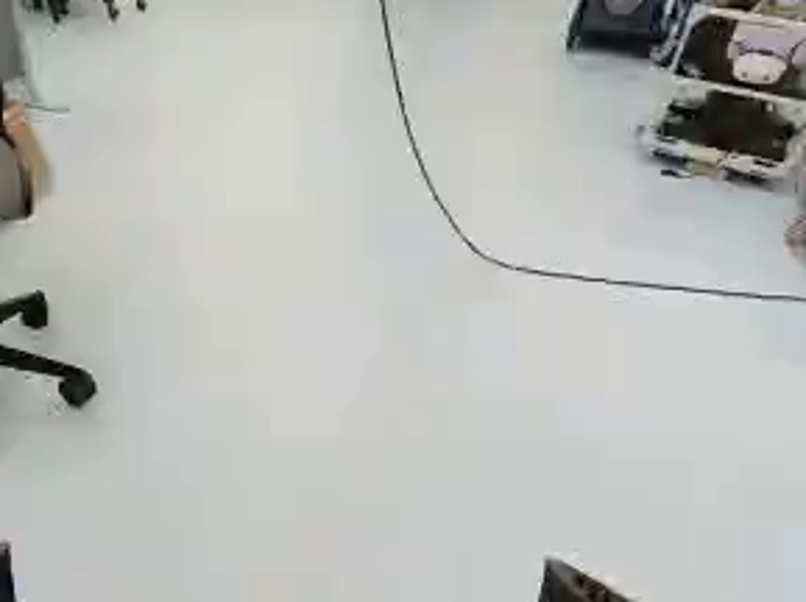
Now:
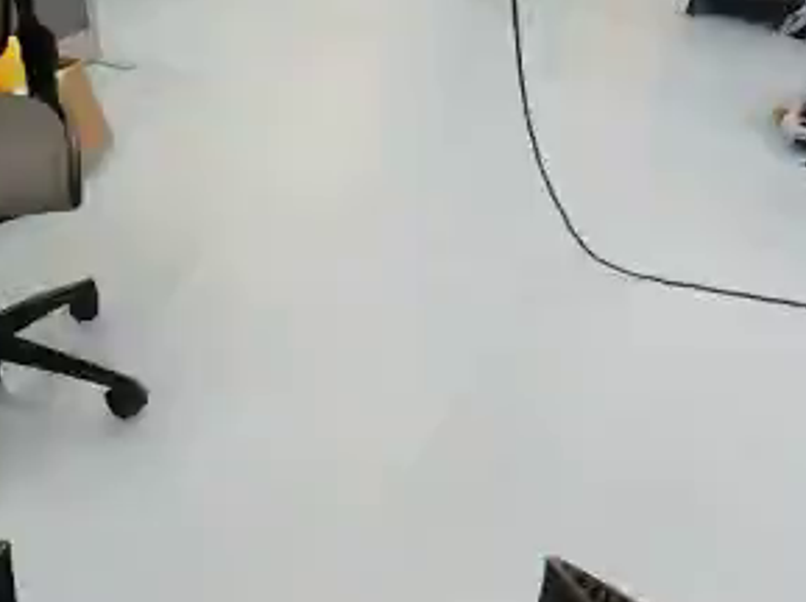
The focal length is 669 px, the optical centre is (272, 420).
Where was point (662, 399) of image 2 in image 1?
[537, 366]
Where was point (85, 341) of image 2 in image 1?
[38, 344]
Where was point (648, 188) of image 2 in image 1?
[529, 198]
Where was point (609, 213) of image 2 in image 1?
[496, 220]
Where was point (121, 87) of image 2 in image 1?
[57, 127]
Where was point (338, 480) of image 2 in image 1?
[265, 444]
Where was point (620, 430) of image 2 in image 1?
[502, 392]
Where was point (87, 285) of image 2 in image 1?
[38, 297]
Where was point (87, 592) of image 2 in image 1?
[52, 544]
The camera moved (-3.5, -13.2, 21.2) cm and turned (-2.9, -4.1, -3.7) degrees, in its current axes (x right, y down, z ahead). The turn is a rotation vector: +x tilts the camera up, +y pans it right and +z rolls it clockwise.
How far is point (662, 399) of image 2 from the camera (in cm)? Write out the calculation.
Match in image 1: (537, 366)
Lens distortion: small
With the camera's turn undone = (537, 366) rotated by (2.9, 4.1, 3.7) degrees = (600, 349)
Shift in x = 600 - 662 = -62 px
Pixels from centre = 600 - 272 = 328 px
Depth = (focal length * move right - pixels from centre * move ahead) / shift = (669 * (-3.5) - 328 * 21.2) / (-62) = (-2341.5 - 6953.6) / (-62) = -9295.1 / (-62) = 149.9 cm
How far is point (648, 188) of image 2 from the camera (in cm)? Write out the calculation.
Match in image 1: (529, 198)
Lens distortion: small
With the camera's turn undone = (529, 198) rotated by (2.9, 4.1, 3.7) degrees = (607, 172)
Shift in x = 607 - 648 = -41 px
Pixels from centre = 607 - 272 = 335 px
Depth = (focal length * move right - pixels from centre * move ahead) / shift = (669 * (-3.5) - 335 * 21.2) / (-41) = (-2341.5 - 7102) / (-41) = -9443.5 / (-41) = 230.3 cm
